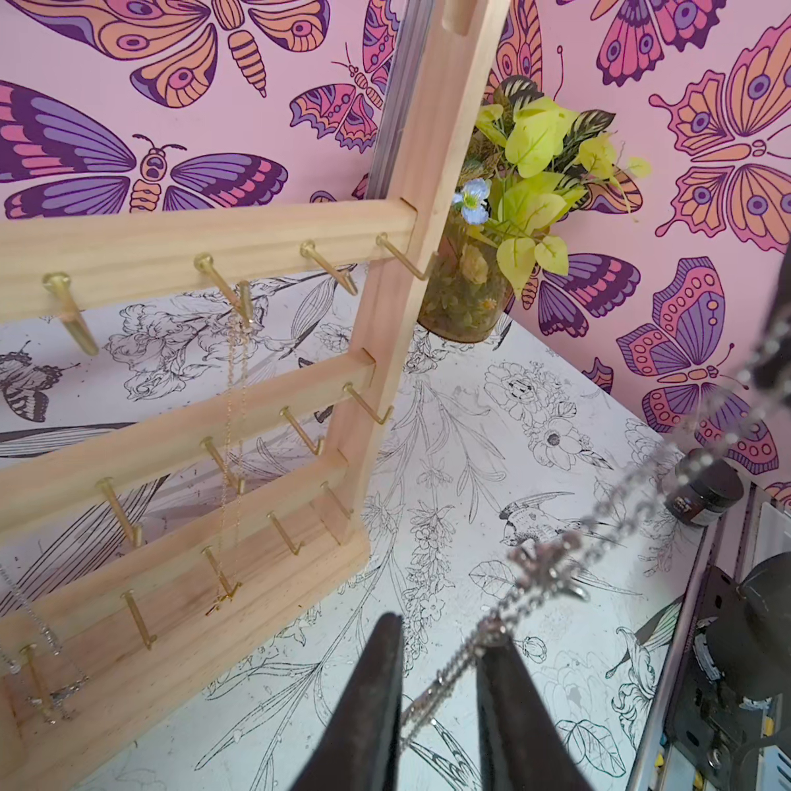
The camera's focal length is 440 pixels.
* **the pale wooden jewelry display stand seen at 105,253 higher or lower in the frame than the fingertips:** Higher.
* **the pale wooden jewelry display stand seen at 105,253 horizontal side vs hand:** Left.
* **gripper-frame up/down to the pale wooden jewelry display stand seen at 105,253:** 6.2 cm up.
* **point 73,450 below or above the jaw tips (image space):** Above.
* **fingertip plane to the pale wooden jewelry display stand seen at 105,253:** 7.2 cm.
